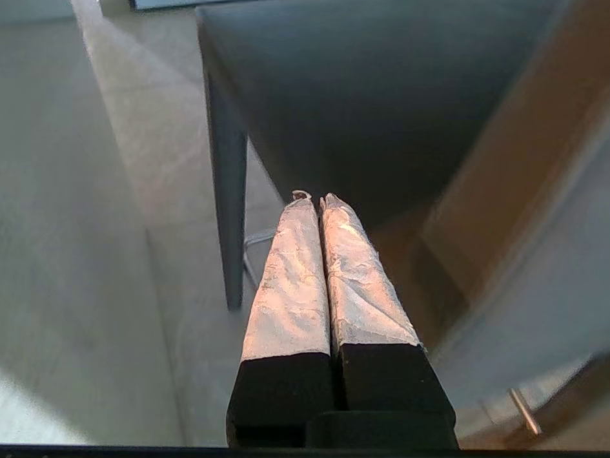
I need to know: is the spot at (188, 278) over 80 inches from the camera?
No
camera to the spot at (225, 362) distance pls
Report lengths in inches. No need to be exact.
It's roughly 30 inches from the lens.
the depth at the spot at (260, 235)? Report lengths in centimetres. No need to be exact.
That's 97 centimetres.
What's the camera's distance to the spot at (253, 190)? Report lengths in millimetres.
Close to 1080 millimetres.
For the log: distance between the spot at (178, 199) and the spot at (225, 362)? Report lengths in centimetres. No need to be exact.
Just about 44 centimetres.
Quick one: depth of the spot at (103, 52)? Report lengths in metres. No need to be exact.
Around 1.44 metres.
